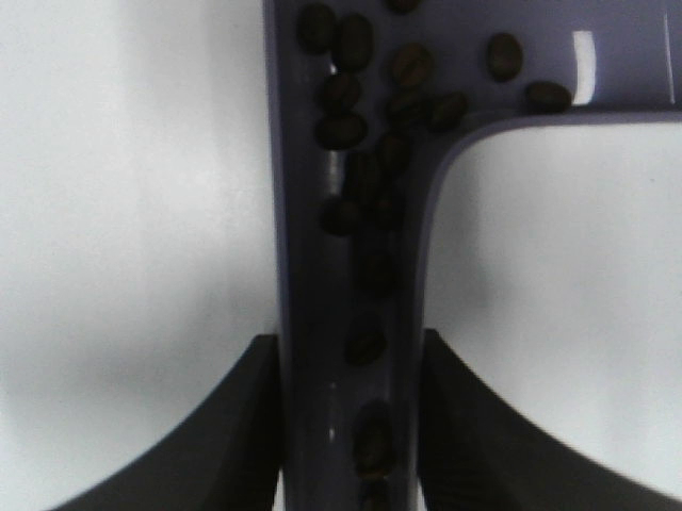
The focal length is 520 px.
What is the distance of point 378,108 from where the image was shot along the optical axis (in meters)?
0.116

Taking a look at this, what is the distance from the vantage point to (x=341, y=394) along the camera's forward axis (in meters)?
0.124

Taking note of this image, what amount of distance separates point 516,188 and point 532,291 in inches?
1.05

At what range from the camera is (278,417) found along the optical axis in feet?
0.370

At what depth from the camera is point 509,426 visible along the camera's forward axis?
0.082m

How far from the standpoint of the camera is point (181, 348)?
0.427ft

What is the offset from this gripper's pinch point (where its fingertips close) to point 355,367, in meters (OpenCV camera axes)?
(0.004, 0.000, 0.003)

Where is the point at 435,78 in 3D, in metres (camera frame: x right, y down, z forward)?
(0.021, -0.034, 0.116)

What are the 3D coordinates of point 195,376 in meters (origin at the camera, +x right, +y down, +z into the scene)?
(-0.036, 0.036, 0.132)

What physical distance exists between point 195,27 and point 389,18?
4.2cm

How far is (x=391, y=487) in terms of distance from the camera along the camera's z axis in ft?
0.427

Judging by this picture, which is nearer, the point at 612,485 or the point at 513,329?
the point at 612,485

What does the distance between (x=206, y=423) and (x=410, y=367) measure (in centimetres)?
5.1

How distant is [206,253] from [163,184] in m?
0.019

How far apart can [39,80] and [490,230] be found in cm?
10.8

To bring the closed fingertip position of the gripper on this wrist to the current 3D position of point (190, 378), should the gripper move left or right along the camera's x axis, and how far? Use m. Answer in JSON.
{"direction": "left", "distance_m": 0.037}

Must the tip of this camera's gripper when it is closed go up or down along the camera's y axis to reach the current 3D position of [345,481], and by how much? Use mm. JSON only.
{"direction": "down", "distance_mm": 29}

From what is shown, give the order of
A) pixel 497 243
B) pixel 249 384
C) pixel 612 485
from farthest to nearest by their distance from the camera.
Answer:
pixel 497 243 > pixel 249 384 > pixel 612 485

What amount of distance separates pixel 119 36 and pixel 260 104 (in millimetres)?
33

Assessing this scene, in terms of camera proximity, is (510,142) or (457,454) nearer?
(457,454)

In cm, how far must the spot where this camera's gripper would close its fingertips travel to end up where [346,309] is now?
1.4

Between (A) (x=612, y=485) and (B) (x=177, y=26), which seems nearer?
(A) (x=612, y=485)

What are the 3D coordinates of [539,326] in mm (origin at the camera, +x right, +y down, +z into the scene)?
(51, 24, 135)

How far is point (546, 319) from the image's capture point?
0.443ft

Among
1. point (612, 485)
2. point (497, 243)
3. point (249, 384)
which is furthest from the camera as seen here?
point (497, 243)

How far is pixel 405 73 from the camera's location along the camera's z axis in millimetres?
112

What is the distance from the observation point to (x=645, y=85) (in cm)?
12.4
